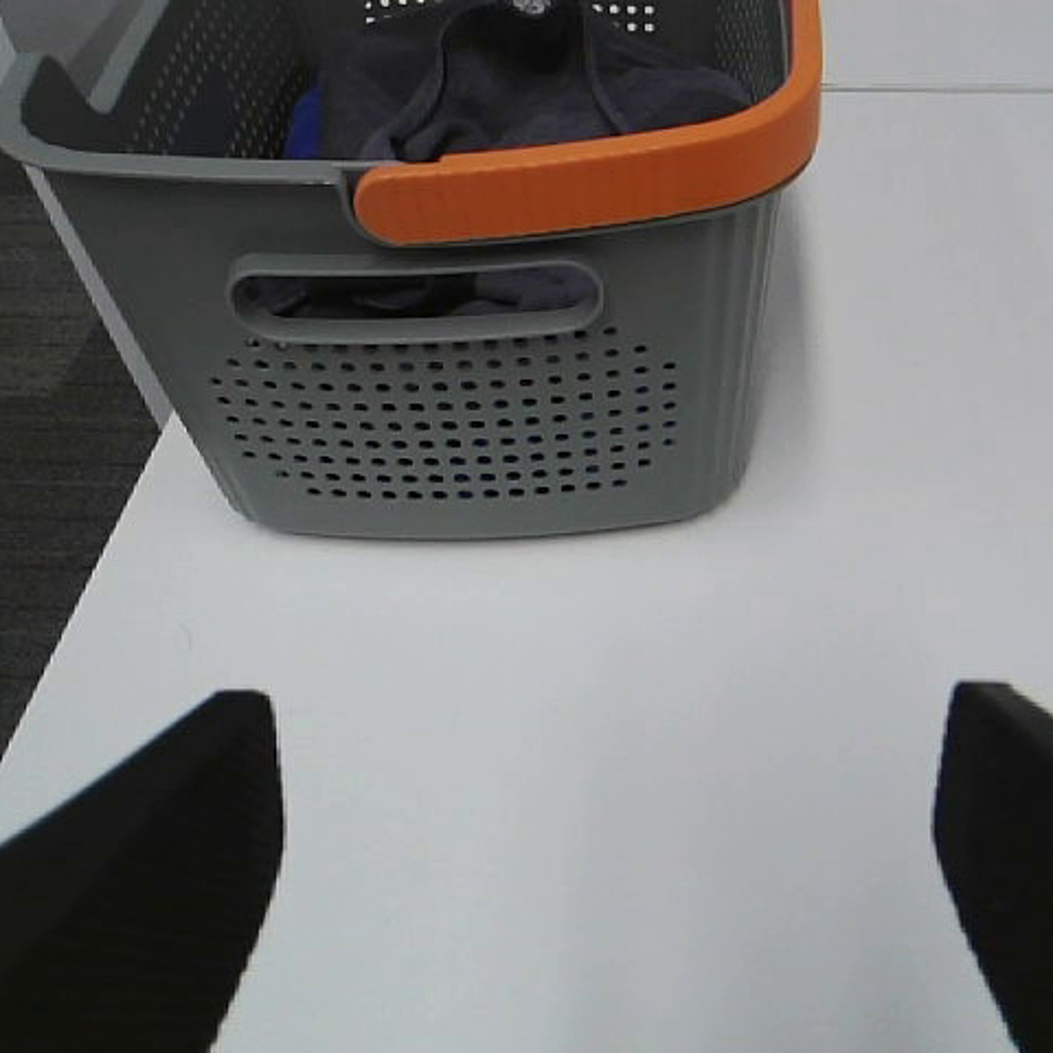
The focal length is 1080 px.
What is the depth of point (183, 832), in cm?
9.5
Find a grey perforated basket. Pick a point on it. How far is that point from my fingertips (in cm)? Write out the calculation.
Where the fingertips would meet: pixel (605, 763), depth ≈ 12.1 cm
Grey perforated basket: pixel (597, 415), depth ≈ 39.8 cm
Forward = object depth - fingertip depth = 39.8 - 12.1 = 27.7 cm
Right of the fingertips ≈ -0.3 cm
Down from the fingertips ≈ -5.5 cm
Straight-line distance = √(forward² + right² + down²) = √(27.7² + (-0.3)² + (-5.5)²) = 28.2 cm
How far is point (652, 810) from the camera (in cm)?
37.9
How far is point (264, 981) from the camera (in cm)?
34.8
